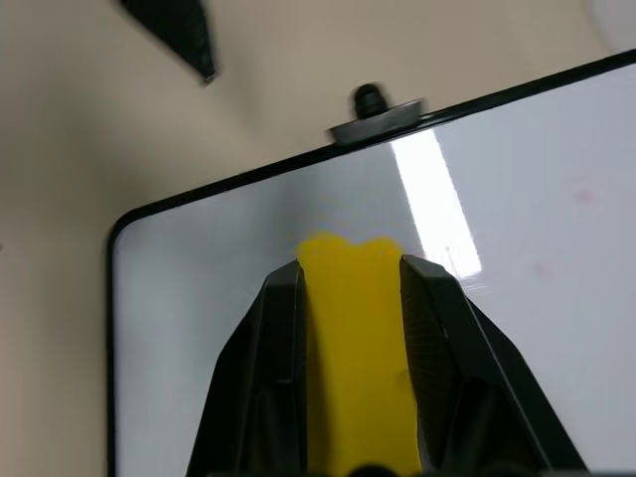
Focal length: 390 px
Operator: How far is the small yellow rectangular eraser block at (353, 347) from me, looking through this camera? A rough figure will do. Tell me briefly.
Robot: Approximately 93 mm.
Operator: How far is the point at (441, 439) from me, looking through this camera? A rough figure will do. Tell me briefly.
Robot: Approximately 69 mm.
Operator: How far is the point at (385, 426) from me, looking through this camera? A rough figure will do. Tell me briefly.
Robot: Approximately 87 mm.
